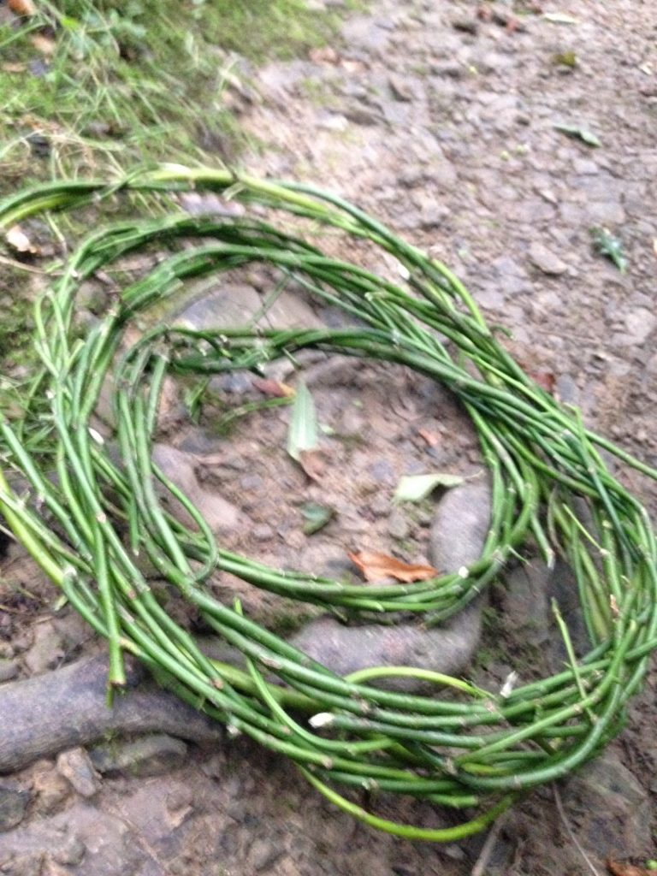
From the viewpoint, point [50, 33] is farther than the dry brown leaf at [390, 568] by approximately 30 cm.
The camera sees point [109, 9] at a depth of 152 cm.
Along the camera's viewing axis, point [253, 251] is 127 cm out.
